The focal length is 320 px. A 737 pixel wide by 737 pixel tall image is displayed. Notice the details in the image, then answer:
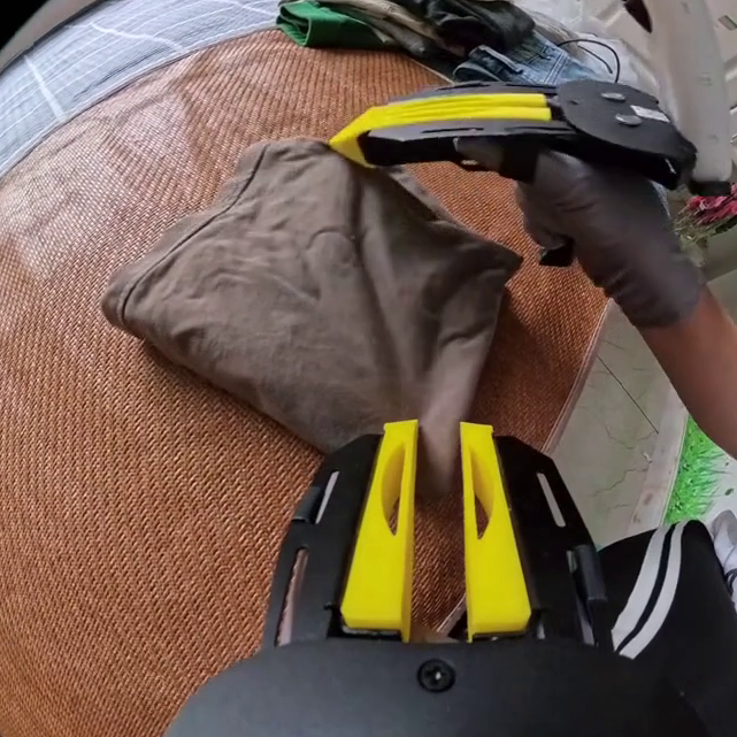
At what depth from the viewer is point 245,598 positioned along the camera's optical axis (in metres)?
0.499

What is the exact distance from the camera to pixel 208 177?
0.789m

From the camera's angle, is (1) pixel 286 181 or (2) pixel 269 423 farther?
(1) pixel 286 181

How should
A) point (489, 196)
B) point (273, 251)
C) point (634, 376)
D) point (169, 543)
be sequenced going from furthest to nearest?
point (634, 376) > point (489, 196) > point (273, 251) > point (169, 543)

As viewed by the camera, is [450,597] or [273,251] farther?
[273,251]

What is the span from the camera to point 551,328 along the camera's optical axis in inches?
35.57

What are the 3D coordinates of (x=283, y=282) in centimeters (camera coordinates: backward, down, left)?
(-72.1, -19.3, 19.3)

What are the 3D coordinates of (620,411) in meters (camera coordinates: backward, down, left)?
(-3.316, 0.442, -3.223)

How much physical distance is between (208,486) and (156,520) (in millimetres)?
129

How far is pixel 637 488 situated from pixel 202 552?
187.97 inches

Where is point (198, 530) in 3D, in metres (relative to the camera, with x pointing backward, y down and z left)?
(-0.528, 0.282, 0.336)

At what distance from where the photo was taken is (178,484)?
0.550 metres

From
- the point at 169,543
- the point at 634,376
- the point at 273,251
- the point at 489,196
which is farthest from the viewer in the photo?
the point at 634,376

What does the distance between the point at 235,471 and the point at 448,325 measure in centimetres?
56.8

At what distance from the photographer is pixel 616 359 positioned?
11.508 feet

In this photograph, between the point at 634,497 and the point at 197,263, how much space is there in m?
4.845

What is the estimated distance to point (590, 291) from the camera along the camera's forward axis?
1010 millimetres

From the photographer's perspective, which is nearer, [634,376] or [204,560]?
[204,560]

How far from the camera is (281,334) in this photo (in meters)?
0.679

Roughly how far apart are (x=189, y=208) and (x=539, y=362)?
104.5cm

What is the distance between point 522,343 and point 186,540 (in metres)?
0.943

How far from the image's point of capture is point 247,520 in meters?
0.555

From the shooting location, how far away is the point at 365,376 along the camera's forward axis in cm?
69.3
